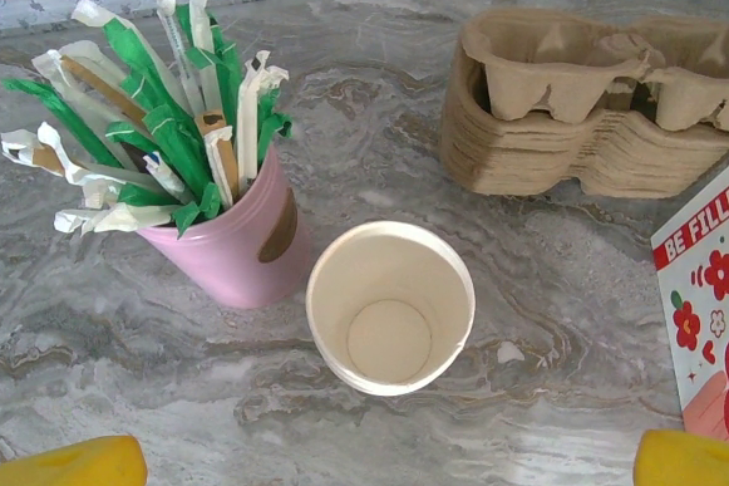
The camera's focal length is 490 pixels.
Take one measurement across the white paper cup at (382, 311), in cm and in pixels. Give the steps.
True span ≈ 8.9 cm
Edges: (328, 366), (448, 246)
Span in the image = √((448 − 328)² + (366 − 246)²) = 170 px
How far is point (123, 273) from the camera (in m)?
0.44
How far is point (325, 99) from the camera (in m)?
0.49
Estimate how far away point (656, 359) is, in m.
0.39
